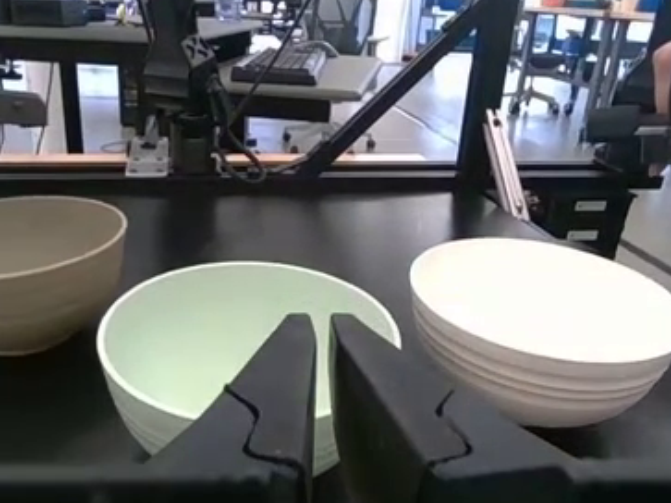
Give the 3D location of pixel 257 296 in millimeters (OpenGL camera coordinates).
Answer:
(-48, -28, -365)

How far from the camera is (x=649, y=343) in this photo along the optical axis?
36.3 cm

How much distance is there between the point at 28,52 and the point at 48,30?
0.204 feet

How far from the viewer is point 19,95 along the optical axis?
1.214ft

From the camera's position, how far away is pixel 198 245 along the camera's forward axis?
22.91 inches

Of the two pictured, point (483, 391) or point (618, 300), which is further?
point (618, 300)

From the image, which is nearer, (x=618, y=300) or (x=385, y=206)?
(x=618, y=300)

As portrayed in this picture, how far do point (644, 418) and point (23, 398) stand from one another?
383mm

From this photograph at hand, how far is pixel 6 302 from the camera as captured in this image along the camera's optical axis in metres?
0.321

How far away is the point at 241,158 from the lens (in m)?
0.777

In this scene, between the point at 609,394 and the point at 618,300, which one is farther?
the point at 618,300

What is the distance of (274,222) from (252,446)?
594mm

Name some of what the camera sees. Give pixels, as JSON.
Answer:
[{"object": "bowl", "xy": [6, 274]}]

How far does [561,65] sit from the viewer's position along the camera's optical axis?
464.7 centimetres

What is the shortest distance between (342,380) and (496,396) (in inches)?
10.56

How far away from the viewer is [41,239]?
430mm

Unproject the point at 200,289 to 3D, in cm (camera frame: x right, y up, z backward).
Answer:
(-8.1, -2.3, -35.3)

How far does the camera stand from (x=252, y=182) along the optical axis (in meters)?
0.734
